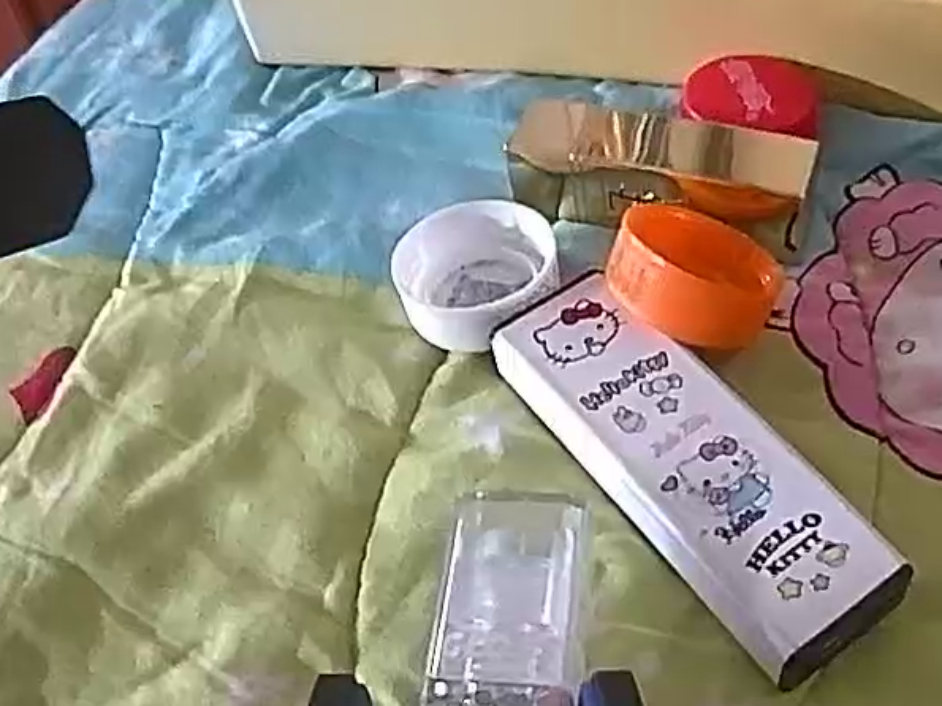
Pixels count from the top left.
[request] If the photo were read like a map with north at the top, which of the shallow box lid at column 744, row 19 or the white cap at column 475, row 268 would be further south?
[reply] the white cap
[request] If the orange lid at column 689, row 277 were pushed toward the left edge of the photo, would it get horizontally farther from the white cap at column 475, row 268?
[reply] no
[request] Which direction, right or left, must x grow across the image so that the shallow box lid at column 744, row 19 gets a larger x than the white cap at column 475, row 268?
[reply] right
